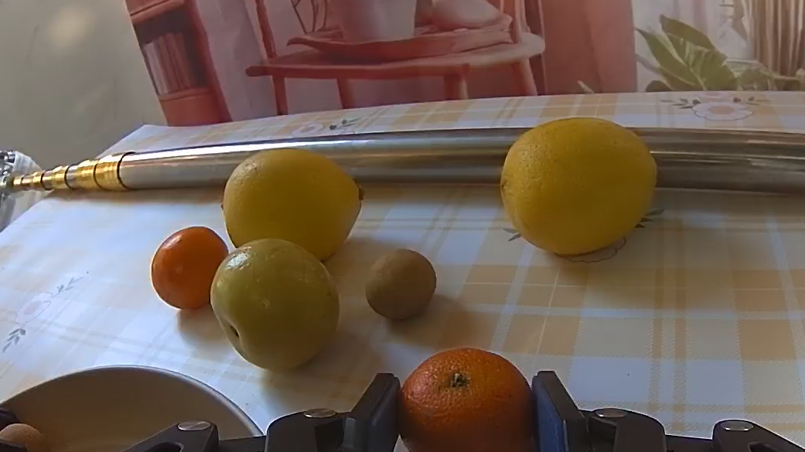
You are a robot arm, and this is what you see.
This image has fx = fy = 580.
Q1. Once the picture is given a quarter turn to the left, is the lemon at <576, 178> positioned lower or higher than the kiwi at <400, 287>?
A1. Higher

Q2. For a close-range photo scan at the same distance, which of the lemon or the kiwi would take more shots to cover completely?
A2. The lemon

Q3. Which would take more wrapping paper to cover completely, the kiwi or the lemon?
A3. The lemon

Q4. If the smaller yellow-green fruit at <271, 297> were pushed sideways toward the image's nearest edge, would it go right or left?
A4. Left

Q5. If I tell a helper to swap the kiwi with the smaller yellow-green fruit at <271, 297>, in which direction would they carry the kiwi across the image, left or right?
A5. Left

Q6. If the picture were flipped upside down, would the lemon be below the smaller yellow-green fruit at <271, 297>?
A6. Yes

